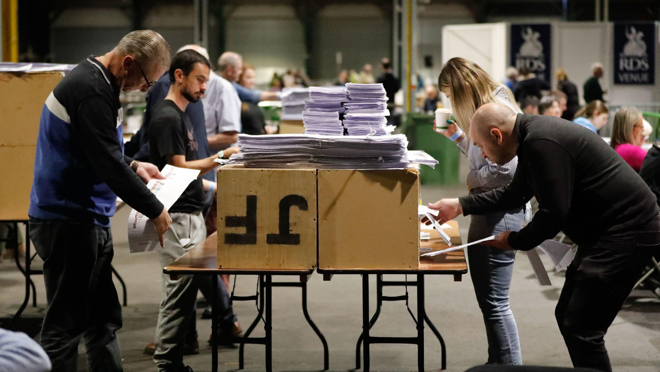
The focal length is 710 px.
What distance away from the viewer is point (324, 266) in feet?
8.32

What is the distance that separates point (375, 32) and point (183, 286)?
20905 mm

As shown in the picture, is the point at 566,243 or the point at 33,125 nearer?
the point at 33,125

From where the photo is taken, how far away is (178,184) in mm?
2779

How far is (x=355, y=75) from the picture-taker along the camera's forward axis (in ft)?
54.2

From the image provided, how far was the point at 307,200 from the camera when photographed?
8.20ft

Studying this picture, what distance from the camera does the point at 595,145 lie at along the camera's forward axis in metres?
2.28

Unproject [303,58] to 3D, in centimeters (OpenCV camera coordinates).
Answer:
(-91, -431, 2377)

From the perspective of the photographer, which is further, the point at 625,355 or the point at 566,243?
the point at 566,243

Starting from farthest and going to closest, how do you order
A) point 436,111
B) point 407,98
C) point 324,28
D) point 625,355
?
1. point 324,28
2. point 407,98
3. point 625,355
4. point 436,111

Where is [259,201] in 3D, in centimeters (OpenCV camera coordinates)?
(-25, 6, 251)

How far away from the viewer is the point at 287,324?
4430 millimetres

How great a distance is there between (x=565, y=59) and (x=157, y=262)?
12.4 m

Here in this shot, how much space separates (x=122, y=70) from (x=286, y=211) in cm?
77

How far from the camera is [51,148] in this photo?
249cm

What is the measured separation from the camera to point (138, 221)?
2.66 meters

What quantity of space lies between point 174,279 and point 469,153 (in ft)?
4.31

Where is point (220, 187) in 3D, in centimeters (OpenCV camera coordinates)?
(-39, 1, 251)

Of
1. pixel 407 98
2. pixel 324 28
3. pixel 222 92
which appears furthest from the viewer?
pixel 324 28

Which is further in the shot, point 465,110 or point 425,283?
point 425,283

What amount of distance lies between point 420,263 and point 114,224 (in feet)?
20.4

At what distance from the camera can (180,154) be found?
3289 millimetres

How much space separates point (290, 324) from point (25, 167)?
182cm
